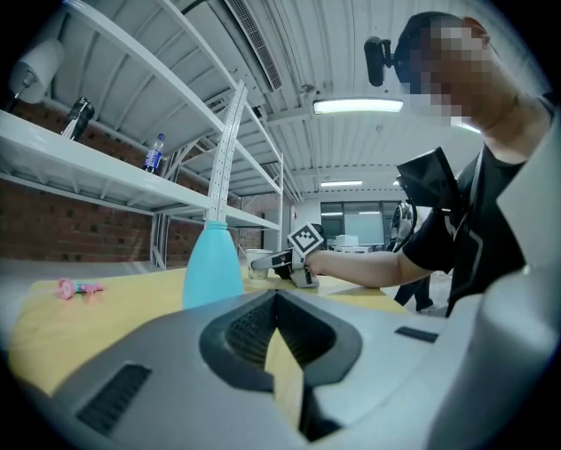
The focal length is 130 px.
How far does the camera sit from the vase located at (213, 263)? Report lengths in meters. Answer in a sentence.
Measured from the camera, the vase located at (213, 263) is 0.133 m away.
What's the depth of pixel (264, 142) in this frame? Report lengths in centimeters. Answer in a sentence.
The depth of pixel (264, 142) is 122.7 cm.
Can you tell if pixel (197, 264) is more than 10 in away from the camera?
No.
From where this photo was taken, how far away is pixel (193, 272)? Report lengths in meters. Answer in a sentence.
The distance between the lens and pixel (193, 272) is 0.126 m.
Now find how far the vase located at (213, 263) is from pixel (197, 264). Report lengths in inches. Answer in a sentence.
A straight line from pixel (197, 264) to the vase located at (213, 263) would be 0.7 in long.
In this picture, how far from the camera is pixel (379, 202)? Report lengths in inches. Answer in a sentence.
The distance from the camera to pixel (379, 202) is 184.8 in.
